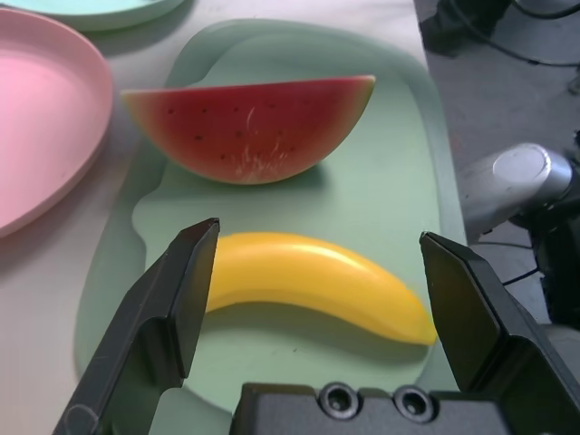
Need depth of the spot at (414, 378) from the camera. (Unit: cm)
Approximately 18.0 cm.

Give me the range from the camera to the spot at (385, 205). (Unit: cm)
The camera is 23.4 cm from the spot at (385, 205).

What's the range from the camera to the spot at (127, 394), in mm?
Close to 70 mm.

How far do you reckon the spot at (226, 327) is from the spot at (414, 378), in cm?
Best guess: 9.9 cm.

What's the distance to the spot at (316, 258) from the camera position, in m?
It's 0.168 m away.

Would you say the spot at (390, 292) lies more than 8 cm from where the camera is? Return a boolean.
True

